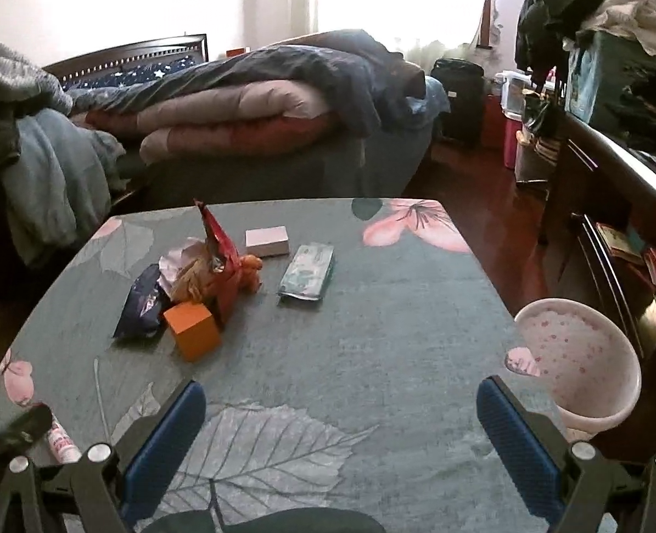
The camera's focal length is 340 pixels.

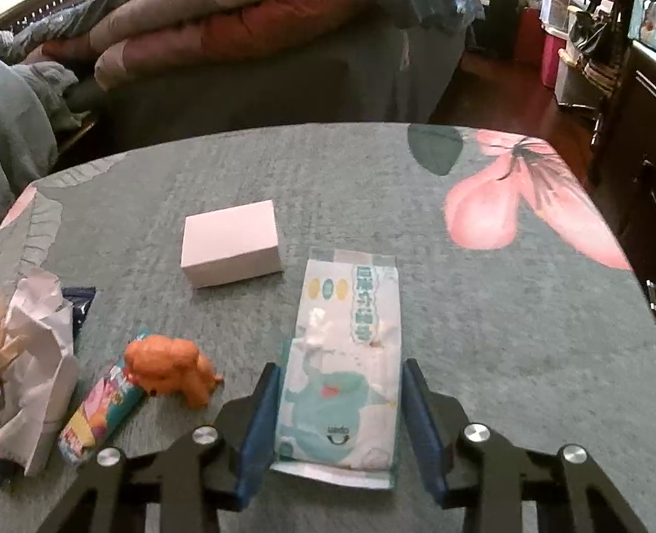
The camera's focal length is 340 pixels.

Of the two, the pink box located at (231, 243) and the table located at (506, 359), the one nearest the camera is the table.
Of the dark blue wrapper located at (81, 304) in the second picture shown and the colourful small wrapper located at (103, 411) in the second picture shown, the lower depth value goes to the colourful small wrapper.
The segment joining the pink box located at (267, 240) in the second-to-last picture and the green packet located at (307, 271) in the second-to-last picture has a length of 73mm.
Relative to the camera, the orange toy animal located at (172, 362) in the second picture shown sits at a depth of 103mm.
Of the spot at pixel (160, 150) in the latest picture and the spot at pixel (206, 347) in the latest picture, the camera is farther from the spot at pixel (160, 150) in the latest picture.
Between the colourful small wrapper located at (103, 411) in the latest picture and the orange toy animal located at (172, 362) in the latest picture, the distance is 56mm.
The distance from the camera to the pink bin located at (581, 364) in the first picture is 422mm.
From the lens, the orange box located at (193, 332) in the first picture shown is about 254mm away.
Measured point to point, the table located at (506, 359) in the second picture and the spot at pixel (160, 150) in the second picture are 300mm apart.
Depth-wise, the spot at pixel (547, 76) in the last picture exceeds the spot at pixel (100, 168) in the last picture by 1325mm.
